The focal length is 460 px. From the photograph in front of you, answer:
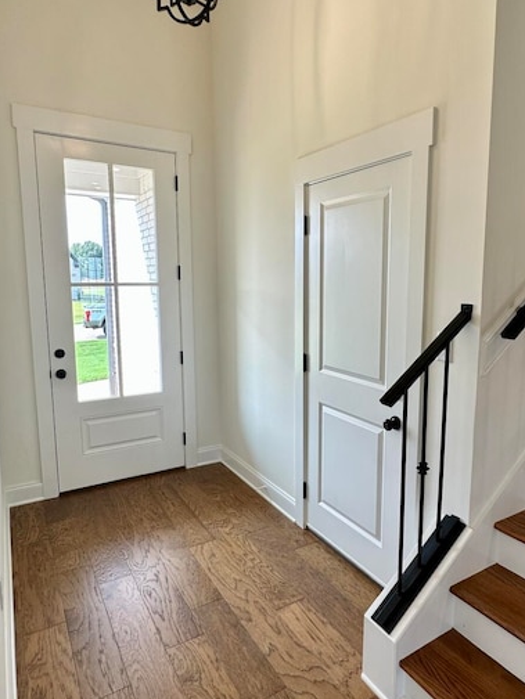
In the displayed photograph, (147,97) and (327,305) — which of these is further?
(147,97)

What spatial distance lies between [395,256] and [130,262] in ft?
6.45

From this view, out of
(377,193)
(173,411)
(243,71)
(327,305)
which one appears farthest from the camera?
(173,411)

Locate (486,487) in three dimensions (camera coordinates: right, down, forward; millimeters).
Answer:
(844, 516, 1653)

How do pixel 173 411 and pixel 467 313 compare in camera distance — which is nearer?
pixel 467 313

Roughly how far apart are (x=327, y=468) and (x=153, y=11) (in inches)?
124

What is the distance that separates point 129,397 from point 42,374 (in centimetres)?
56

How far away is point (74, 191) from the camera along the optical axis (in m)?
3.02

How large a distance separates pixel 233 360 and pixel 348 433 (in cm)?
136

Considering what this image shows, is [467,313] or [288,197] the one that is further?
[288,197]

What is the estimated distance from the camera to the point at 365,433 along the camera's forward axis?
217cm

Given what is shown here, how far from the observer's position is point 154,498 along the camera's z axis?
3144 mm

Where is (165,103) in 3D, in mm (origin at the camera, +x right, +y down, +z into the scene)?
(-648, -1696, 3200)

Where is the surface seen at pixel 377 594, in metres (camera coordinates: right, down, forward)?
(0.54, 1.14, 2.11)

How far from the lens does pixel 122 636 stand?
6.46 feet

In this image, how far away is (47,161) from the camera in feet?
9.61

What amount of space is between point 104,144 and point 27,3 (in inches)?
32.8

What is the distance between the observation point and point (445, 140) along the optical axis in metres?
1.61

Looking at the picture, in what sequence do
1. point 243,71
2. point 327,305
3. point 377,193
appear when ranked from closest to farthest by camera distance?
point 377,193
point 327,305
point 243,71

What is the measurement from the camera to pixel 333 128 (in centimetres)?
218

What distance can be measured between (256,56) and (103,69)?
101 cm

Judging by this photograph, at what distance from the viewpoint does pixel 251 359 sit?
316 centimetres

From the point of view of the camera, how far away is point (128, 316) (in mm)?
3255
